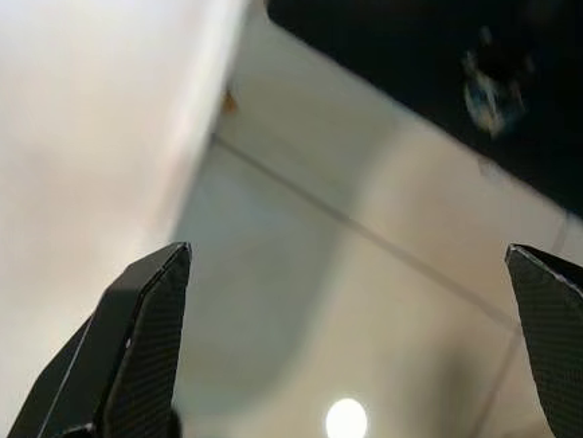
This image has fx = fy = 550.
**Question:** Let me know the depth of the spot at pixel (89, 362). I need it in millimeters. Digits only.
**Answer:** 77

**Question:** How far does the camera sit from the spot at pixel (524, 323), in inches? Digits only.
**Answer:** 4.3

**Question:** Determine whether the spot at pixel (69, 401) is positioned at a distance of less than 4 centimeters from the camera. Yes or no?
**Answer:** no

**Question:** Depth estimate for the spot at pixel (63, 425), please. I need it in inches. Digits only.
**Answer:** 2.7

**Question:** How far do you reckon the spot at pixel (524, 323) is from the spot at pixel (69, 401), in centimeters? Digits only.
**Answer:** 8.4

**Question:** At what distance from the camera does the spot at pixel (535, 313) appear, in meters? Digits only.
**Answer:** 0.102

